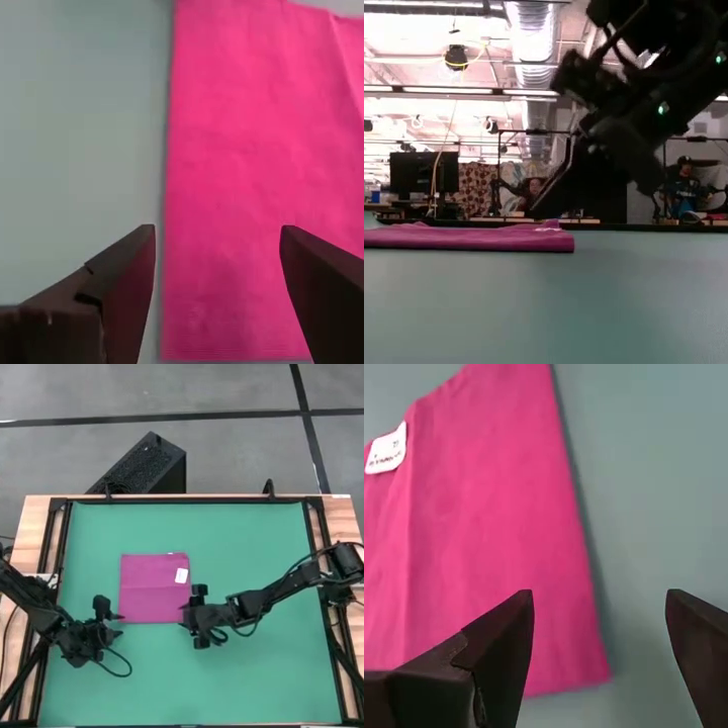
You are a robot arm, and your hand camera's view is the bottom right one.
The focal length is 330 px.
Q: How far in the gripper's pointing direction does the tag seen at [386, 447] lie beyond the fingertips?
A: 20.3 cm from the fingertips.
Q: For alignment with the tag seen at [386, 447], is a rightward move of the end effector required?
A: No.
